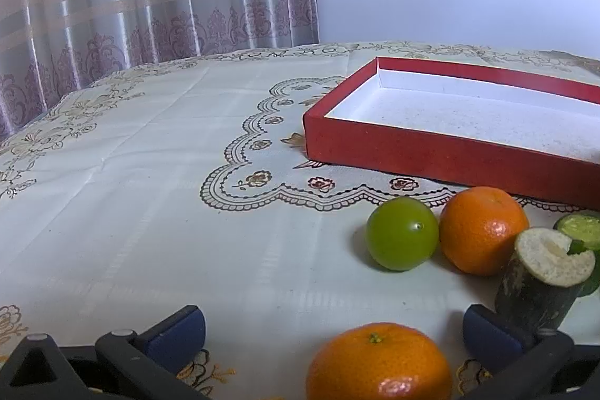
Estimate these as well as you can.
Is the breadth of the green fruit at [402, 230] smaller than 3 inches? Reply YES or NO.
YES

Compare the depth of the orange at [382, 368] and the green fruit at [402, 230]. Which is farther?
the green fruit

